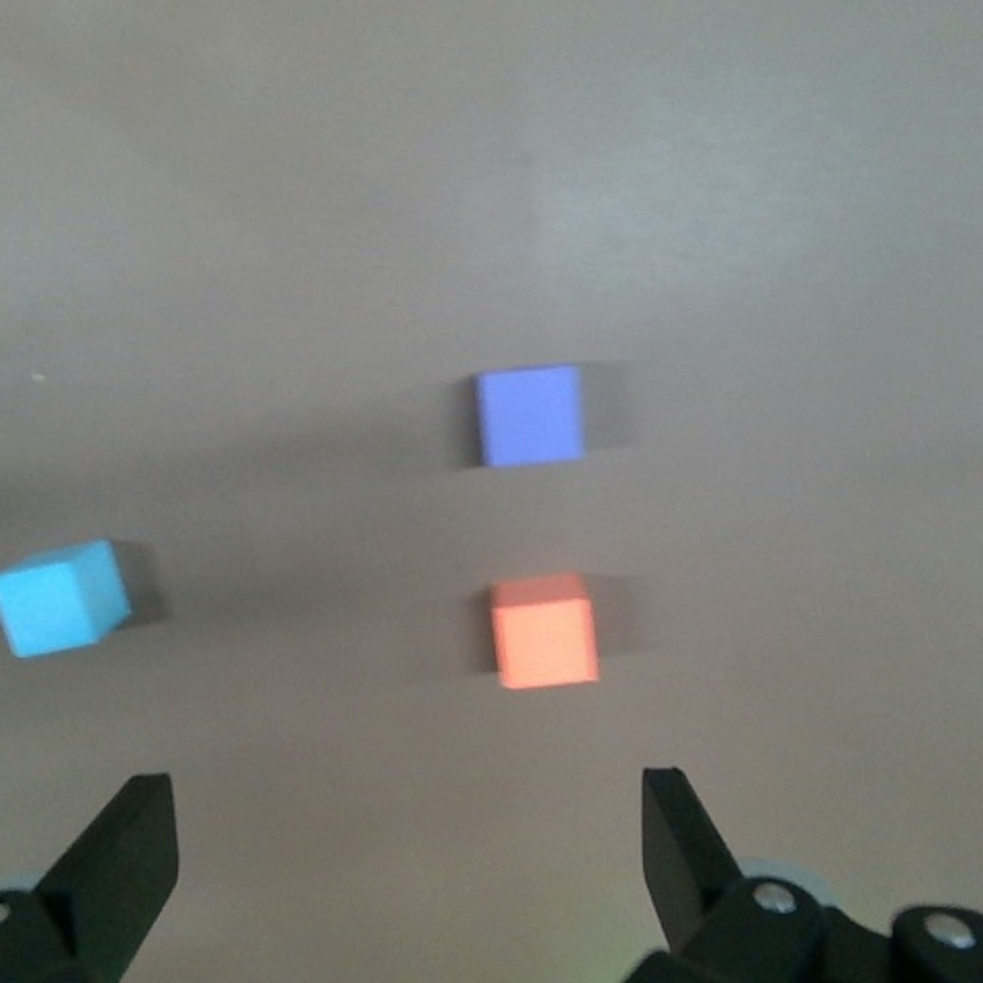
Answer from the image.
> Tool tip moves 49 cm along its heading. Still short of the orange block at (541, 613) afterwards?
no
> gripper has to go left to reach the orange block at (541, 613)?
no
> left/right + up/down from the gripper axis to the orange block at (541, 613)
right: 6.9 cm, then down: 6.4 cm
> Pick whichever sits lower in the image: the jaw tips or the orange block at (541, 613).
the jaw tips
